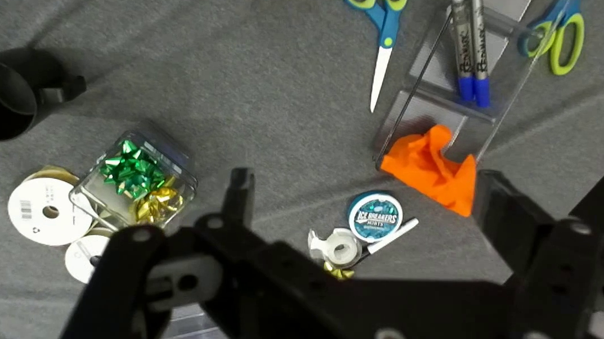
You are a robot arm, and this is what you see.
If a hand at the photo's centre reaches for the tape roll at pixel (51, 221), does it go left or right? left
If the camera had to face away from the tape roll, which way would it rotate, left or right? right
